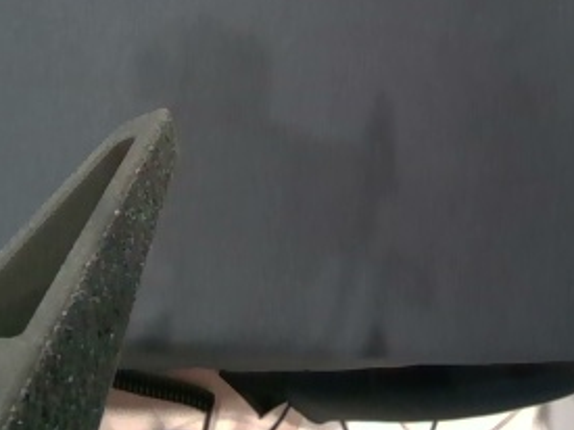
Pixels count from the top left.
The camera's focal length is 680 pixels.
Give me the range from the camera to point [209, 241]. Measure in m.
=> approximately 0.33 meters
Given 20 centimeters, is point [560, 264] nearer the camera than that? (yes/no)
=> no
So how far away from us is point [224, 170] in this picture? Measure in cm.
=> approximately 33 centimeters
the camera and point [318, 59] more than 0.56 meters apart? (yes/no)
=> no
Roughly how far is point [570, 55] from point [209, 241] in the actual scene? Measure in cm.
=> approximately 24 centimeters
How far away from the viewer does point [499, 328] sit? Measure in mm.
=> approximately 343 millimeters
